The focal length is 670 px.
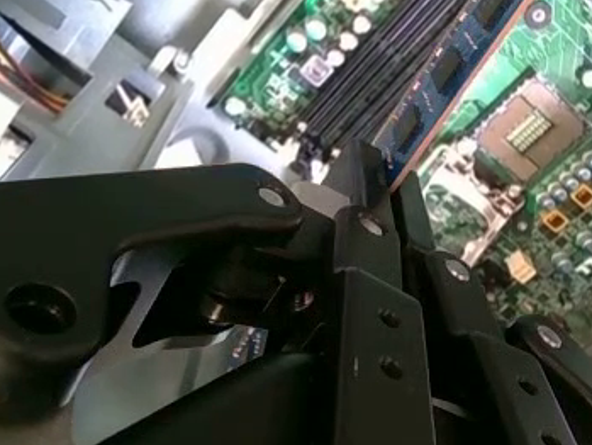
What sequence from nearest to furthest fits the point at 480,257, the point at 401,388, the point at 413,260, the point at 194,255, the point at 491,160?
1. the point at 401,388
2. the point at 194,255
3. the point at 413,260
4. the point at 491,160
5. the point at 480,257

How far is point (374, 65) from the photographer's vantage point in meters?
0.287

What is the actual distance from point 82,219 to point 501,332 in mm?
68

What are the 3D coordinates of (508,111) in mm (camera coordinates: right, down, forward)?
(97, -51, 299)

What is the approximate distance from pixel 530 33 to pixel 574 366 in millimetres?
211

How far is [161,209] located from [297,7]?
0.681ft

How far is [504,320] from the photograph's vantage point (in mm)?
363

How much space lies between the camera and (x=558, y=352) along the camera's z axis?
111mm

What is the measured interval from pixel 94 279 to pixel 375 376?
34 mm

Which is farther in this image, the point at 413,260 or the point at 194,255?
the point at 413,260

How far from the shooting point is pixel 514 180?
31.9 centimetres

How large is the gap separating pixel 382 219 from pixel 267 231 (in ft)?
0.098

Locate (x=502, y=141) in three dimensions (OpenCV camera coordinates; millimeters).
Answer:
(97, -38, 307)

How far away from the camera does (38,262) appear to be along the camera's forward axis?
0.077m

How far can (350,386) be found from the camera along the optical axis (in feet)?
0.249

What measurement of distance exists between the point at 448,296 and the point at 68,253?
6.2 centimetres

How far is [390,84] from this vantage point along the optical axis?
292mm

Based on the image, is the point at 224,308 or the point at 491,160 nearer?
the point at 224,308

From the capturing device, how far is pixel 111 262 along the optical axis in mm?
82

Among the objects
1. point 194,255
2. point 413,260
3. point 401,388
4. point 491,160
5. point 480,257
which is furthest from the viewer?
point 480,257

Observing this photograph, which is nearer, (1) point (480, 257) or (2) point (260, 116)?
(2) point (260, 116)

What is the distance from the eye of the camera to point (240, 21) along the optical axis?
0.955 feet

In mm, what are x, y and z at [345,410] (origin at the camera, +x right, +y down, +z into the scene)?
(5, 20, 72)
